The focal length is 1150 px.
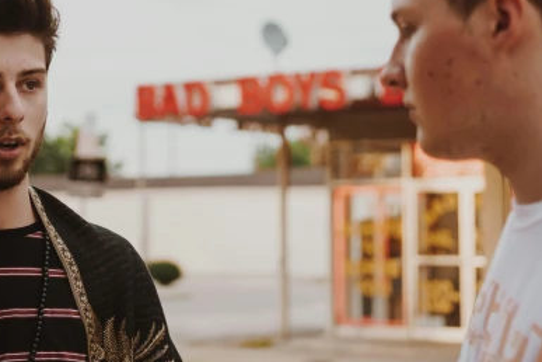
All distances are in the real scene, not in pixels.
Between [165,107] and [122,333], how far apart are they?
639 inches

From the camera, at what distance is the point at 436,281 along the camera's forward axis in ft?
65.1

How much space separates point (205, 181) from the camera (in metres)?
54.9

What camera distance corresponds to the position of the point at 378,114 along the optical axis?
65.3ft

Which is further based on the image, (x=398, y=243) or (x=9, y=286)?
(x=398, y=243)

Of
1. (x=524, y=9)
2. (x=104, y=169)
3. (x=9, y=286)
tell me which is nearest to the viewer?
(x=524, y=9)

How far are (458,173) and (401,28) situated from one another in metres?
18.0

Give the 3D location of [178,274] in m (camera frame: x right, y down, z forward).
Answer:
(-3.39, 3.41, 42.59)

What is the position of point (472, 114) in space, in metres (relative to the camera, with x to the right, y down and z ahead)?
(0.29, -0.10, 1.69)

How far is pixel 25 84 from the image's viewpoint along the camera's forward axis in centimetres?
270

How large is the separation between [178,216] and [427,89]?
177 feet

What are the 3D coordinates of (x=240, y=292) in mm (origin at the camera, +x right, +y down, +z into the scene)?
(-1064, 3828, 40078)

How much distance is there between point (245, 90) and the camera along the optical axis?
18069mm

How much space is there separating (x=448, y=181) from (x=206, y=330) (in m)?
6.16

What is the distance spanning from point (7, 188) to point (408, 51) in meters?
1.24

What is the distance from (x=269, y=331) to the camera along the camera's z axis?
2269cm

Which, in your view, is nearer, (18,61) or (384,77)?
(384,77)

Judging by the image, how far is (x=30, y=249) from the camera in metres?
2.73

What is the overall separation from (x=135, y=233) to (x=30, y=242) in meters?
54.7

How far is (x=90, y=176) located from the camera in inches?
1060

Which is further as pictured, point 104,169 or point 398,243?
point 104,169

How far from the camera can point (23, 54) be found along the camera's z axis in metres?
2.69

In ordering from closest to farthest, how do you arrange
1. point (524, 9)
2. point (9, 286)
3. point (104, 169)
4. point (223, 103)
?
point (524, 9) < point (9, 286) < point (223, 103) < point (104, 169)
